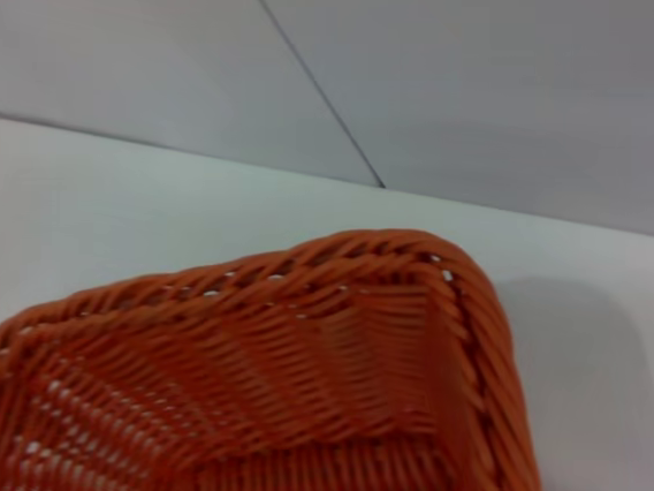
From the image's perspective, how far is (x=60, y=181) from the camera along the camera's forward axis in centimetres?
49.1

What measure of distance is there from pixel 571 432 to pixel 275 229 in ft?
0.60

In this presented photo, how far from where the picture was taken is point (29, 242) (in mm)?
466

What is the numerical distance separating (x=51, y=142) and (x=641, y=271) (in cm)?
41.7

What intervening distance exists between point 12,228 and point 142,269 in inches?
5.15

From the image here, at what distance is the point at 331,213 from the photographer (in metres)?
0.37

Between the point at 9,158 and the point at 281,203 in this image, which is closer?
the point at 281,203

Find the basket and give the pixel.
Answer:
[291,397]

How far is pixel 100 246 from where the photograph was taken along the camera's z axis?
0.44m

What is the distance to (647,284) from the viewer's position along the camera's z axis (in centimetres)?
29.6

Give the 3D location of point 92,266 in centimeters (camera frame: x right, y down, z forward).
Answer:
(-14.4, 1.3, 42.9)

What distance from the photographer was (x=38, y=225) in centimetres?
47.3

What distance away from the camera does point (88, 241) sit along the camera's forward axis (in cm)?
44.3

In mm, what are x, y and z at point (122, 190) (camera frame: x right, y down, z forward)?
(-134, -36, 457)

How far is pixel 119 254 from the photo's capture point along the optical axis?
1.394 feet

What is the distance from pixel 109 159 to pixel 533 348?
317 mm
